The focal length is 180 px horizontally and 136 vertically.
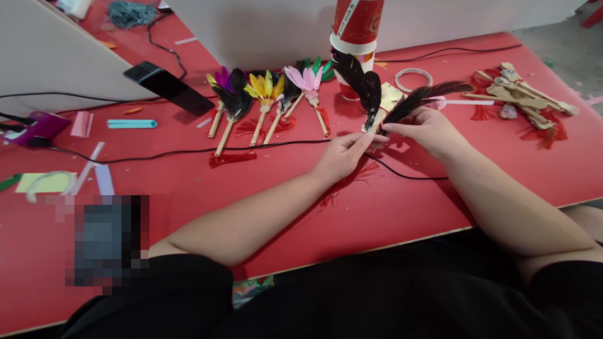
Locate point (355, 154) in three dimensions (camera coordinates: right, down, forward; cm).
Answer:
(8.4, -3.0, 27.2)

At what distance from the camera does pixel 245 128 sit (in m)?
0.449

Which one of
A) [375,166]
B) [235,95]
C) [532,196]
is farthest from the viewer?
[235,95]

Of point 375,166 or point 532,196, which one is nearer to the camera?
point 532,196

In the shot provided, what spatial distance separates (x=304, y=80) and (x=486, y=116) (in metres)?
0.431

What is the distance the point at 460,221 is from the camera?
276 millimetres

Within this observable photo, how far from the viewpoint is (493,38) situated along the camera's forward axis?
33.1 centimetres

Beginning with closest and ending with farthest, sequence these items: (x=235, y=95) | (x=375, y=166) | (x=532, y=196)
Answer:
(x=532, y=196)
(x=375, y=166)
(x=235, y=95)

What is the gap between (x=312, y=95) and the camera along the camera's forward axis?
41.6 centimetres

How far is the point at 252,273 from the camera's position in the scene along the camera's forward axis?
0.361 m

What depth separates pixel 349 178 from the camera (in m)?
0.347

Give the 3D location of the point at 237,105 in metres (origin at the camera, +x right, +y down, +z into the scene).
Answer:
(-0.140, -0.197, 0.460)

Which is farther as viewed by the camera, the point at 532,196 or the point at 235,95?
the point at 235,95

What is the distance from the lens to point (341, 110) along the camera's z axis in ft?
1.307

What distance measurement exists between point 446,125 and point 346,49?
212 mm

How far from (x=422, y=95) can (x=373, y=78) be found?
0.087 metres

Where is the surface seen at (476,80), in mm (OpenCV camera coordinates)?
(415, -282, 325)

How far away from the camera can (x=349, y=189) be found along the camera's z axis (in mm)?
344

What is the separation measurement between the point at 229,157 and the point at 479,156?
18.06 inches

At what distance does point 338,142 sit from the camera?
11.44 inches

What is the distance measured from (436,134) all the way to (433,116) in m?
0.042

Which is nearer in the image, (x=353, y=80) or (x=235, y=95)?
(x=353, y=80)

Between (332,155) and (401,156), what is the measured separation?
0.536 ft
